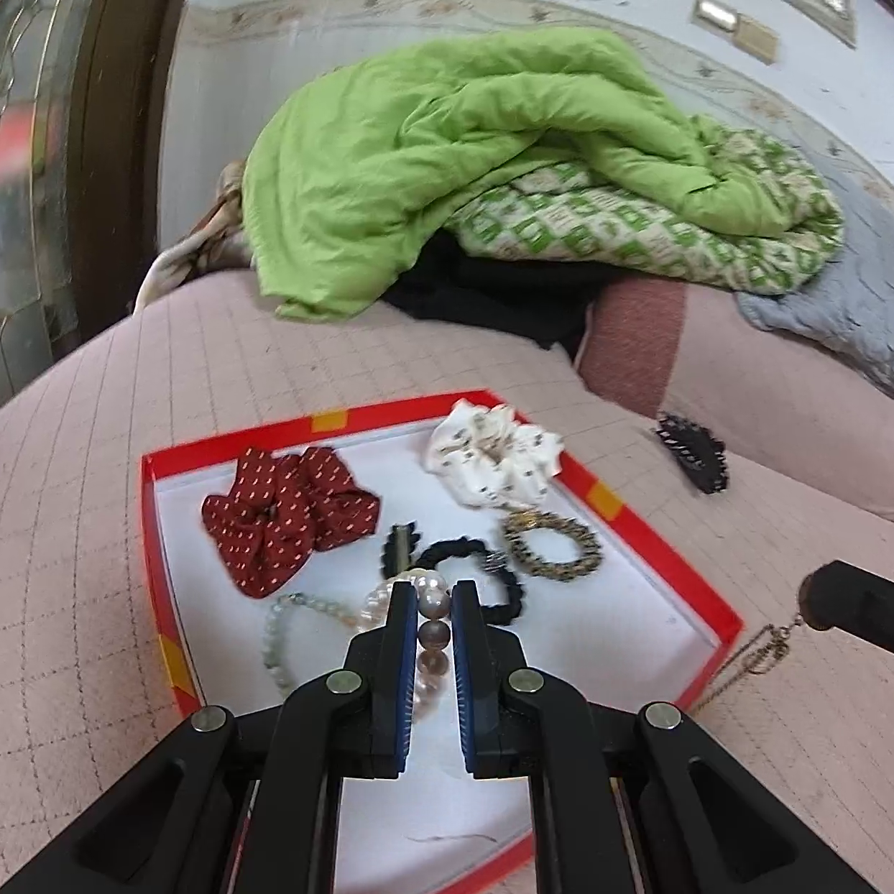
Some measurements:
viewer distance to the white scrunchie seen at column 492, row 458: 28.2 cm.
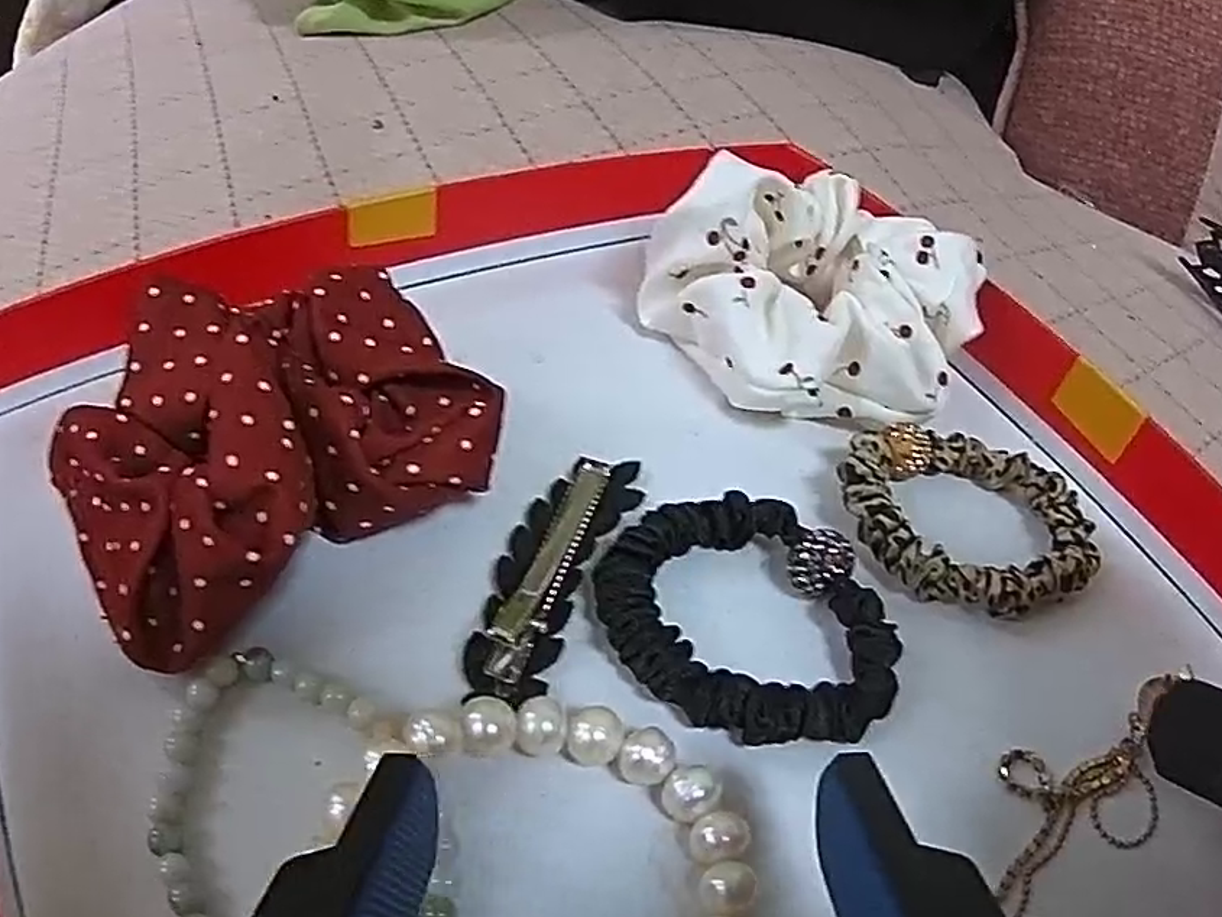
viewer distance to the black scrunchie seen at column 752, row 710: 15.0 cm.
